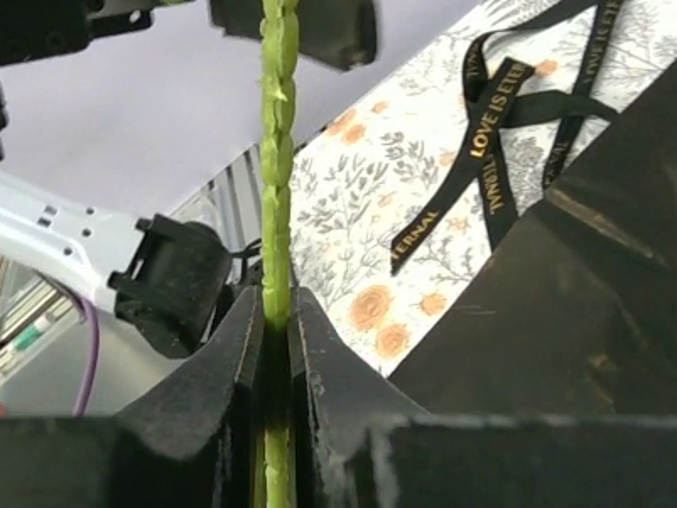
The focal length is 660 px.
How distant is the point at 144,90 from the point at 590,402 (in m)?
0.56

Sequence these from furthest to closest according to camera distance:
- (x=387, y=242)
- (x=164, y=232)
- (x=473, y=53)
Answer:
(x=473, y=53), (x=387, y=242), (x=164, y=232)

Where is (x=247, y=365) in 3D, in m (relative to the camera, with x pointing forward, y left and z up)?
(0.098, 0.014, -0.016)

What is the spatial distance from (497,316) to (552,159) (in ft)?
0.42

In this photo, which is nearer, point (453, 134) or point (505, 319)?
point (505, 319)

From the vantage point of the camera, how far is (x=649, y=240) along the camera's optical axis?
0.40 metres

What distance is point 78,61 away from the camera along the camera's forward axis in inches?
26.57

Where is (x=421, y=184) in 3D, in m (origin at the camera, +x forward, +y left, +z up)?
(0.559, -0.068, 0.058)

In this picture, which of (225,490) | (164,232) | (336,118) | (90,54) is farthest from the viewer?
(336,118)

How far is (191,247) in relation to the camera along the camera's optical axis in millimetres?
472

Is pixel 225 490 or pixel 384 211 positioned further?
pixel 384 211

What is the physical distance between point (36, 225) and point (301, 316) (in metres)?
0.39

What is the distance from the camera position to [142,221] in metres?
0.47

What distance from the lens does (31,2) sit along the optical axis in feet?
0.51

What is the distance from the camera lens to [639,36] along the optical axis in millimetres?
499

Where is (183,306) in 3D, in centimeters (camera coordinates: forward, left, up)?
(45.6, 10.8, -3.6)

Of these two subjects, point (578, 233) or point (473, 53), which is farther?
point (473, 53)

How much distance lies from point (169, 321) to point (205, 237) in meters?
0.07

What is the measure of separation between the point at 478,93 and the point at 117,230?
31.6 cm

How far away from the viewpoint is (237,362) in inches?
3.86

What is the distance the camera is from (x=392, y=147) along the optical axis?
2.018 feet

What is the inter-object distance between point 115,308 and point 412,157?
0.28 meters

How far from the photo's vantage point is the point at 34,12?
156mm
